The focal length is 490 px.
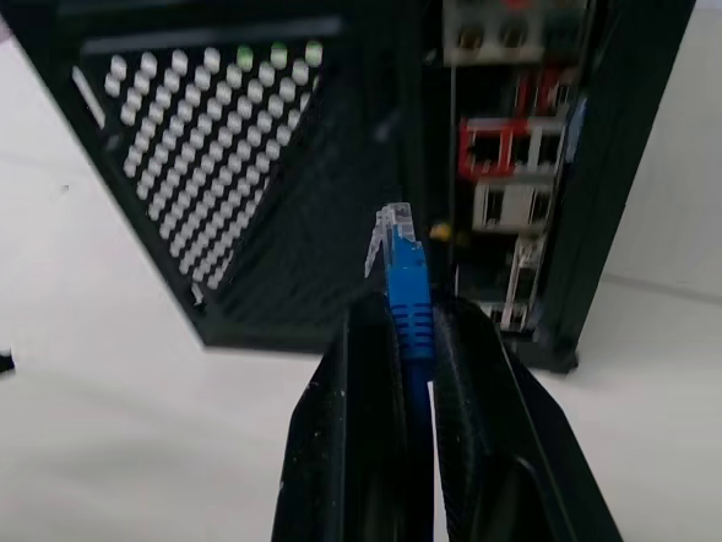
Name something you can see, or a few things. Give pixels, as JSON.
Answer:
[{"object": "blue ethernet cable", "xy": [408, 301]}]

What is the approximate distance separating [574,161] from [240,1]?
0.374 feet

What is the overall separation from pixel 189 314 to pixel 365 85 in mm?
158

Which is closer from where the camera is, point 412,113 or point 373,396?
point 373,396

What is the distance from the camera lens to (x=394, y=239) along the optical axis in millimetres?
101

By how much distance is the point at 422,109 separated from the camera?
15.4 cm

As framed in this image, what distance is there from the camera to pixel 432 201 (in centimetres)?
18.1

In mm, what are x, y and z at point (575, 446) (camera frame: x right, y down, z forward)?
(27, 23, 62)

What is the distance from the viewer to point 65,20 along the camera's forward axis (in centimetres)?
14.9

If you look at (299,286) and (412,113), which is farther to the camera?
(299,286)

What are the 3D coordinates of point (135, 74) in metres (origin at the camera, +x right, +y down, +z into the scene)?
(-0.076, -0.066, 0.160)

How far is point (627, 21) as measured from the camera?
0.408 ft

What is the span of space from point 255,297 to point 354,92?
11.8 centimetres

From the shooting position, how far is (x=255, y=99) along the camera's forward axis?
160 mm

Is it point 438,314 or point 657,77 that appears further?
point 657,77

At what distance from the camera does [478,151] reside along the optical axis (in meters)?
0.16

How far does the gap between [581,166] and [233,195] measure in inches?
5.05

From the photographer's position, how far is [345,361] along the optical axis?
0.07m
